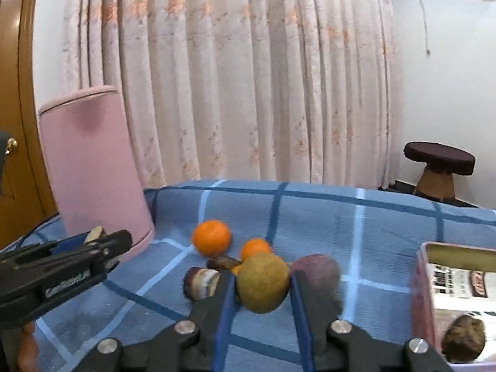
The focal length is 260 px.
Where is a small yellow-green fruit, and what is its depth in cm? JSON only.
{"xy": [262, 279], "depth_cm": 11.0}
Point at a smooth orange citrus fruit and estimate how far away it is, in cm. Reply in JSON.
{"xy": [210, 238], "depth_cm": 30.7}
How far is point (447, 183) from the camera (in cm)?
162.1
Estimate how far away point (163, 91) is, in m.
0.886
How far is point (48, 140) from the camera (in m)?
0.229
